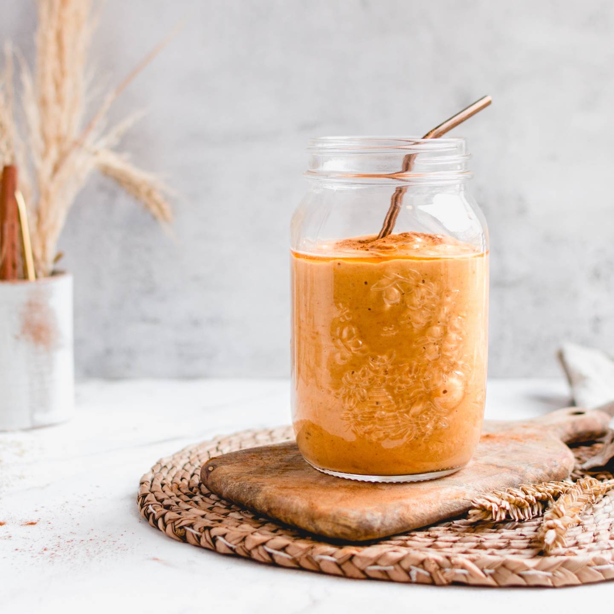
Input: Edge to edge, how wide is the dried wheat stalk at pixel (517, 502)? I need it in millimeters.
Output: Somewhere near 15 mm.
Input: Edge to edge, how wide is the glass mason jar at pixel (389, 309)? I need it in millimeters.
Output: Somewhere near 94 mm.
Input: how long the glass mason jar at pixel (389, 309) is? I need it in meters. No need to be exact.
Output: It comes to about 0.17 m.
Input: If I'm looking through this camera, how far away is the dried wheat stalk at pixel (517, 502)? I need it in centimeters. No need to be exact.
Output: That's 58 cm.
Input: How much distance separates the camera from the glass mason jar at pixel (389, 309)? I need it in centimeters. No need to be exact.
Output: It's roughly 58 cm from the lens.
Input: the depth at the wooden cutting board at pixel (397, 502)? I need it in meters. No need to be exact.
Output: Roughly 0.56 m.
